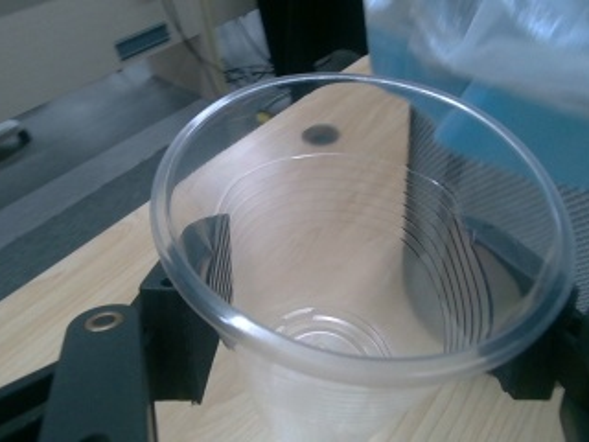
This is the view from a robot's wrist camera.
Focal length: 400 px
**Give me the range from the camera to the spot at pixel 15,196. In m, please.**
1.484

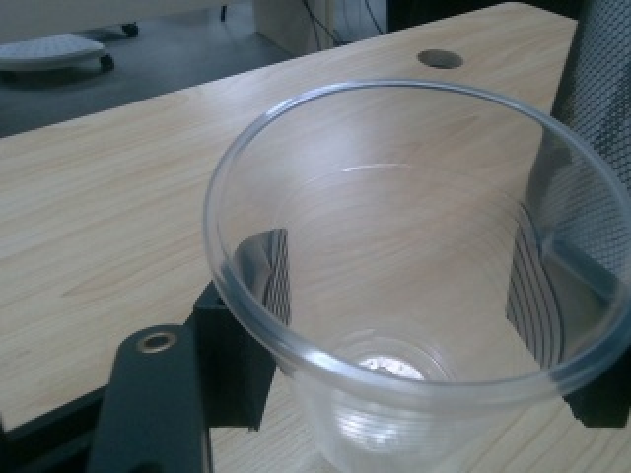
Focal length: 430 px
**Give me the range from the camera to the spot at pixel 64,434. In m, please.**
0.068

